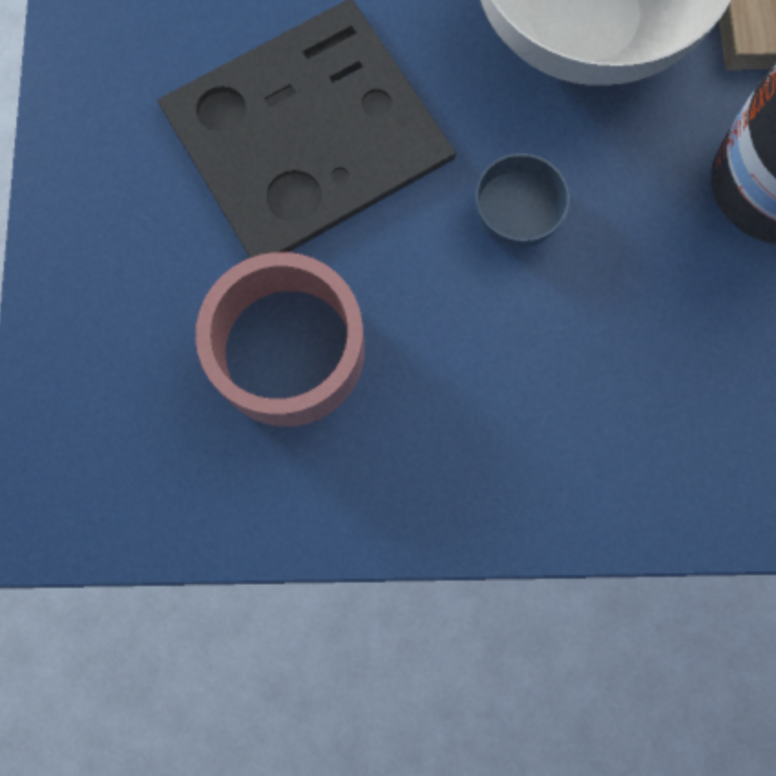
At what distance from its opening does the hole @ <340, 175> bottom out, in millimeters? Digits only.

3

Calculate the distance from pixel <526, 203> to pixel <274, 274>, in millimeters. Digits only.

164

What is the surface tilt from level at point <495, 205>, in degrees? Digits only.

0

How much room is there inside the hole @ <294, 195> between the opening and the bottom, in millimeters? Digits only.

5

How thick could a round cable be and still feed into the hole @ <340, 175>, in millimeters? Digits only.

11

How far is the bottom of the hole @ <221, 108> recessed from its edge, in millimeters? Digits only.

7

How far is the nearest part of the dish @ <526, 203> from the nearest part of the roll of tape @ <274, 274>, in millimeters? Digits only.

93

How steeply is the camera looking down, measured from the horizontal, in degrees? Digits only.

79

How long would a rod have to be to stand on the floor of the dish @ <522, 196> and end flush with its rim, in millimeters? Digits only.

19

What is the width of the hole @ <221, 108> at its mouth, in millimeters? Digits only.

32

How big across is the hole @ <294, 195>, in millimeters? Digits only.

35

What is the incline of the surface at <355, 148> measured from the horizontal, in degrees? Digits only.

0

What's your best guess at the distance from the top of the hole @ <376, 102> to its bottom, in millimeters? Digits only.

4

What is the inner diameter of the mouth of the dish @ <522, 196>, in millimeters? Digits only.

53

